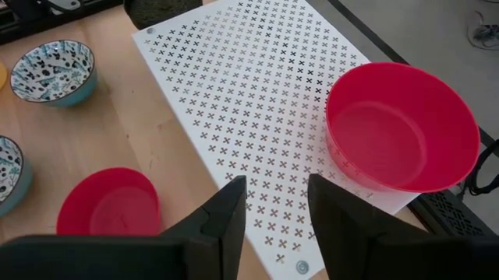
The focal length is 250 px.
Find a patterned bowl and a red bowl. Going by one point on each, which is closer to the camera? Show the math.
Patterned bowl: at (54, 71), depth ≈ 41.7 cm
Red bowl: at (111, 204), depth ≈ 34.3 cm
Compare the depths: 34.3 < 41.7
Answer: red bowl
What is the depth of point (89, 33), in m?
0.489
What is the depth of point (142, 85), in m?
0.435
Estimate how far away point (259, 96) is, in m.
0.263
